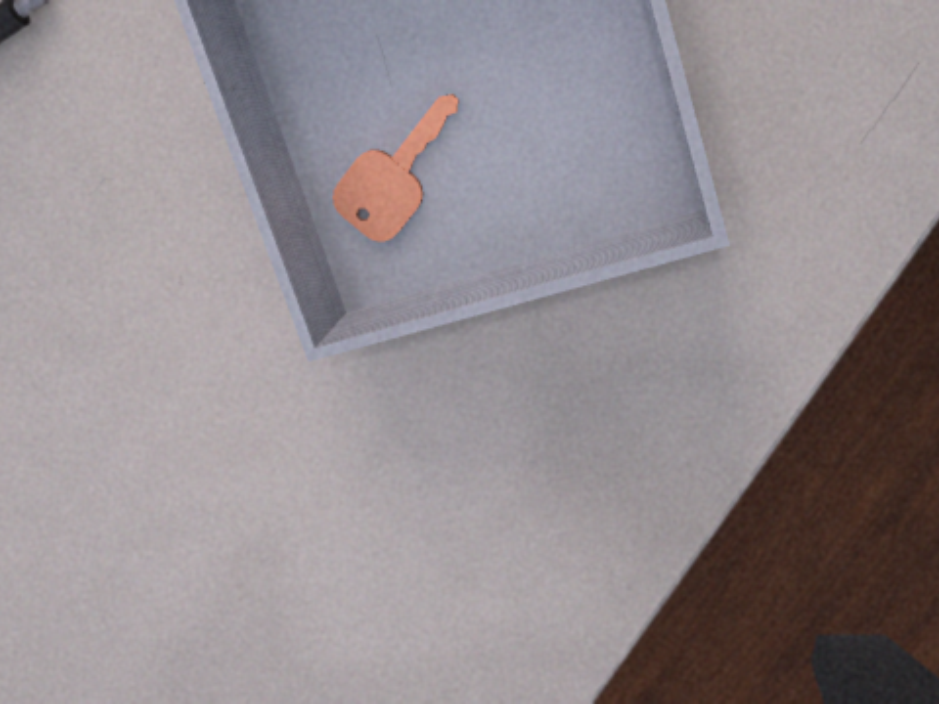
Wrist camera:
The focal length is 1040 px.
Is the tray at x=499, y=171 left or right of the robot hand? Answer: right
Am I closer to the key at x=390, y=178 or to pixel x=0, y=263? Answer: key at x=390, y=178
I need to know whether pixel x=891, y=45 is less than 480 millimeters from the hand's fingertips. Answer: yep
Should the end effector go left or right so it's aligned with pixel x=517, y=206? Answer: right
